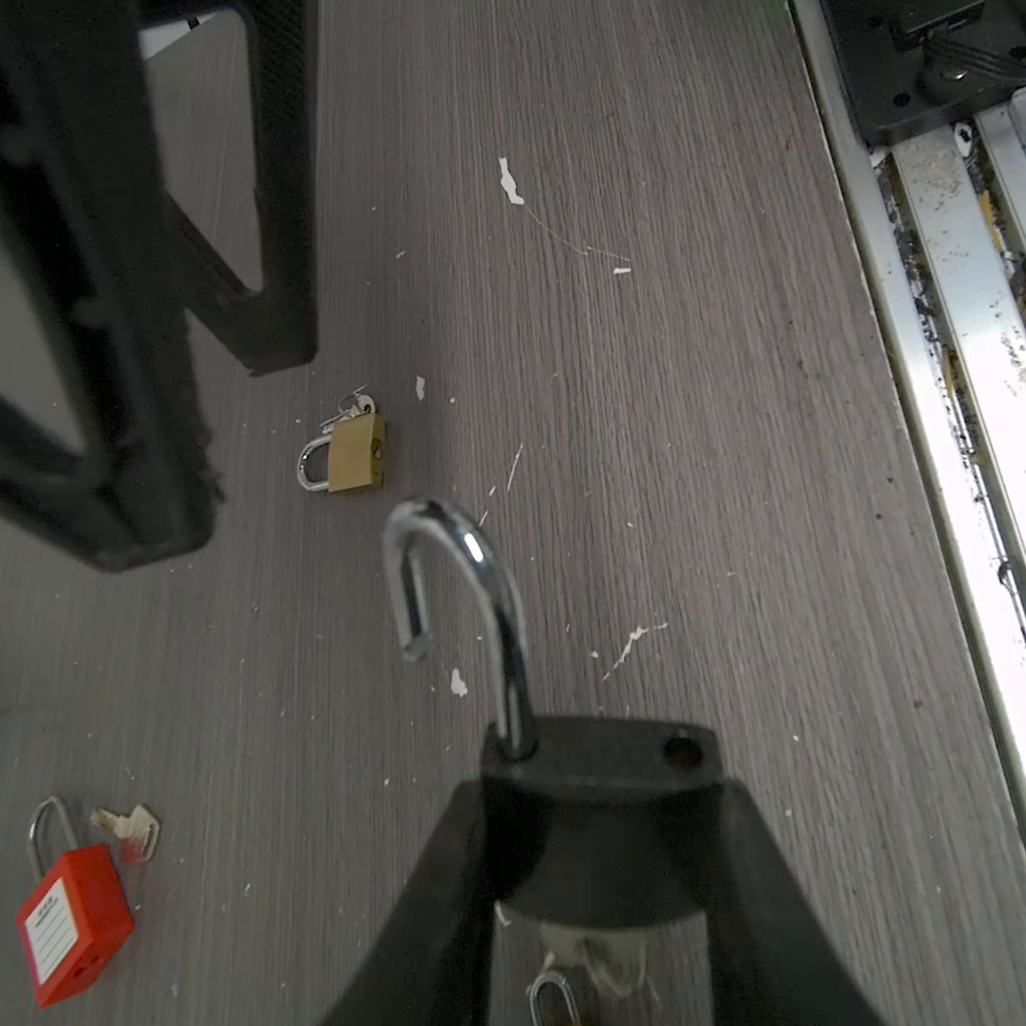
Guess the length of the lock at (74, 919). 0.099 meters
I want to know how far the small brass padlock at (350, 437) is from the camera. 0.310 meters
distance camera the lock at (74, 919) 0.282 meters
